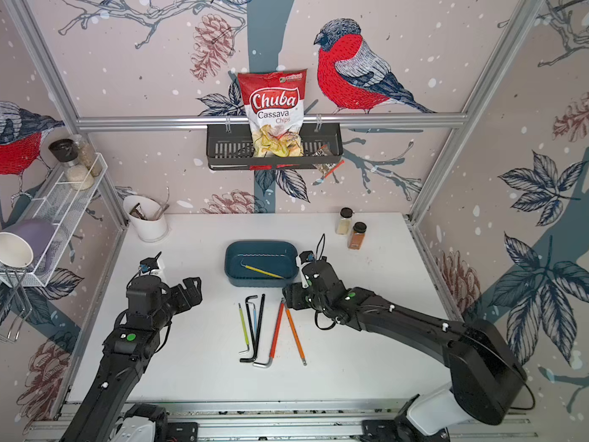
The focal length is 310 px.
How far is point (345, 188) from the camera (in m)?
1.20
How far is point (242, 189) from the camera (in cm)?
120.1
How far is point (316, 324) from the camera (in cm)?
76.4
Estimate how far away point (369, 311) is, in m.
0.59
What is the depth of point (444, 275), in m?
1.10
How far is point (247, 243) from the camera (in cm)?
106.7
